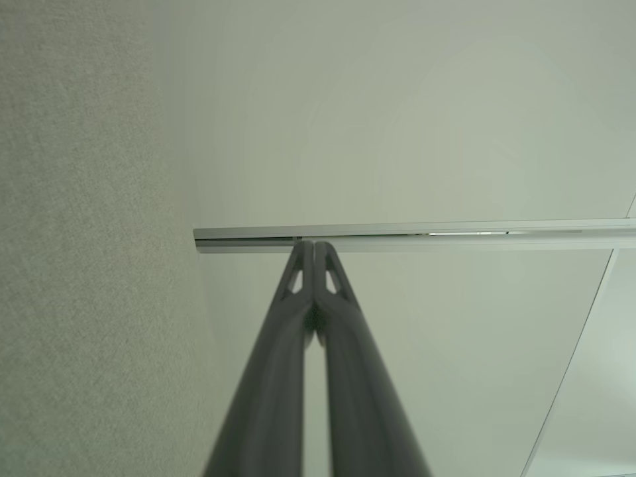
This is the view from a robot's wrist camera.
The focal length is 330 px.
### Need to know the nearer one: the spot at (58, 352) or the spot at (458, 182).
spot at (58, 352)

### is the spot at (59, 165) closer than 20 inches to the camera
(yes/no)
Yes.

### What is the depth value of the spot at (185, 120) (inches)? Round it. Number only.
25

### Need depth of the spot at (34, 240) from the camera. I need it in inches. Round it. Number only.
7

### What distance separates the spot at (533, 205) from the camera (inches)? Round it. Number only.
28

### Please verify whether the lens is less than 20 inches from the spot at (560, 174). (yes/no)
No.

